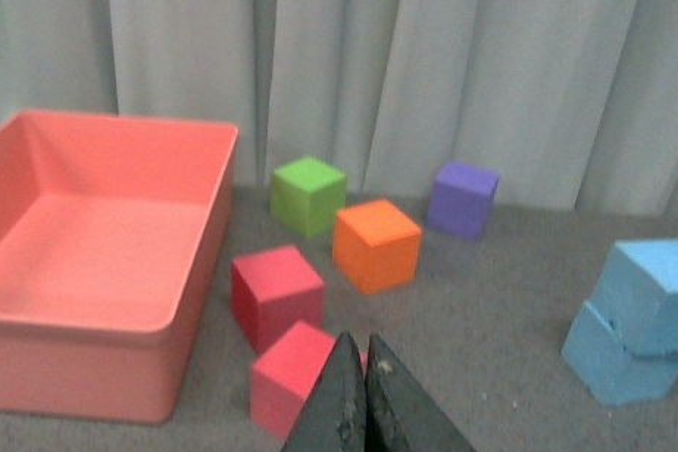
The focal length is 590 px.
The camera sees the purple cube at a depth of 63.3 centimeters.
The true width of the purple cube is 6.4 centimeters.
